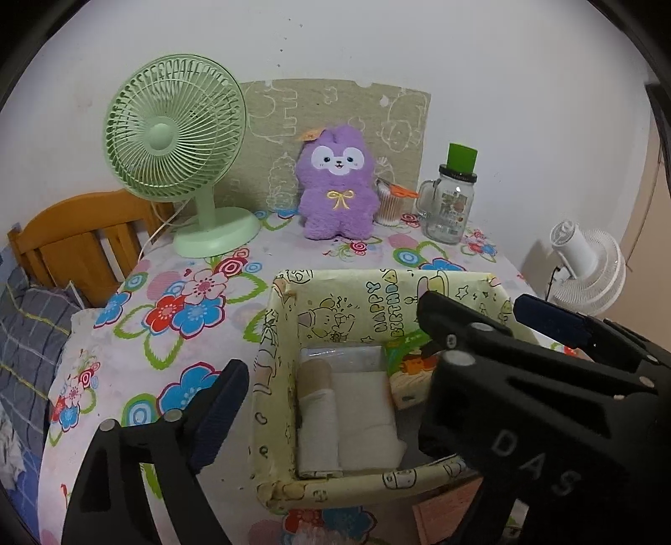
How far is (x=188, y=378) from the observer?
0.718ft

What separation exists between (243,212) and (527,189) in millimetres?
711

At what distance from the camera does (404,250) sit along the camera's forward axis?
42.1cm

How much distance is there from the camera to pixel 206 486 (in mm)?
142

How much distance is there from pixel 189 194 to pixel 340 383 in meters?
0.321

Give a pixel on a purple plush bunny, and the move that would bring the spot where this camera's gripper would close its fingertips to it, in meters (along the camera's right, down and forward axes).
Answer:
[336,184], offset (-0.003, -0.212, 0.263)

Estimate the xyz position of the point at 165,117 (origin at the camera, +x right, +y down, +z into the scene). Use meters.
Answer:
(-0.205, -0.208, 0.200)

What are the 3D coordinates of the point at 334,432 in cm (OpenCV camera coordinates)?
(-0.2, 9.1, 15.3)

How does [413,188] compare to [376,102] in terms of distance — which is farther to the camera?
[413,188]

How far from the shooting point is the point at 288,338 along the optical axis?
7.48 inches

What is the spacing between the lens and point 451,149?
360 mm

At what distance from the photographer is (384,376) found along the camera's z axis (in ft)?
0.670

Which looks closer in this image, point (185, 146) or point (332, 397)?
point (332, 397)

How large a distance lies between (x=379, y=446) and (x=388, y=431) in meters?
0.014

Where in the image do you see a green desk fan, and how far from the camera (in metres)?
(176,137), 0.225 metres

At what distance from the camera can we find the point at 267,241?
1.399 feet

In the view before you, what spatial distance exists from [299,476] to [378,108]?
562mm

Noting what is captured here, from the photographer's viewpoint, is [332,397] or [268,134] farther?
[268,134]

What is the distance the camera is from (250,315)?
11.50 inches
